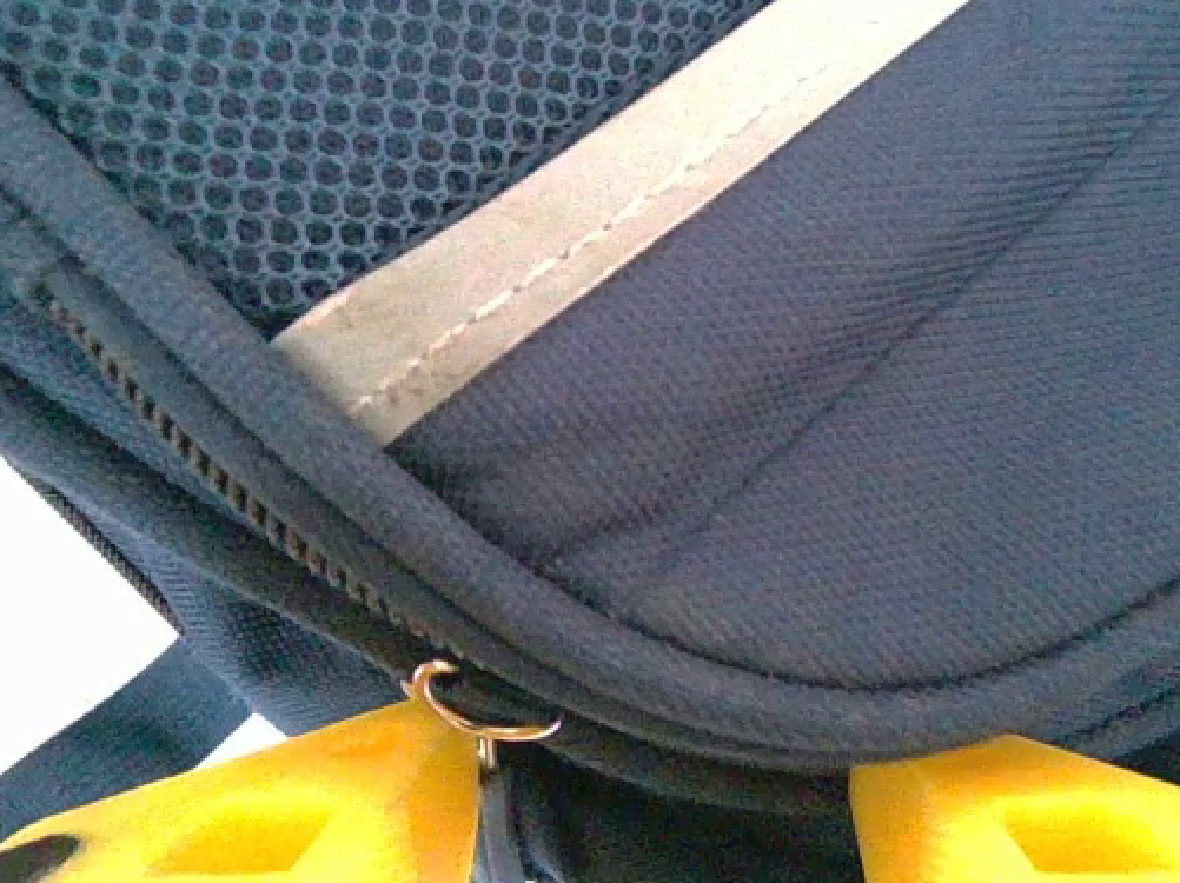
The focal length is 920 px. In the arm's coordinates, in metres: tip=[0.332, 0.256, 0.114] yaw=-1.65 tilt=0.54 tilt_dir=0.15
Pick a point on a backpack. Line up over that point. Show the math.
Backpack: pixel (973, 359)
Going straight down, the gripper lands at: (681, 730)
Gap right in the image: about 0.028 m
Gap up in the image: about 0.036 m
Image right, in the arm's axes = (cos(yaw), sin(yaw)) = (cos(-1.65), sin(-1.65)) = (-0.079, -0.997)
Image up, in the arm's axes = (-sin(yaw), cos(yaw)) = (0.997, -0.079)
Move = gap right * image right + gap up * image up = 0.028 * (-0.079, -0.997) + 0.036 * (0.997, -0.079) = (0.034, -0.031) m
Target = tip + move = (0.332, 0.256) + (0.034, -0.031) = (0.366, 0.225) m
Distance to move = sqrt(0.034^2 + (-0.031)^2) = 0.046 m
Lined up to begin with (within 0.02 m)? 0.046 >= 0.02, so no
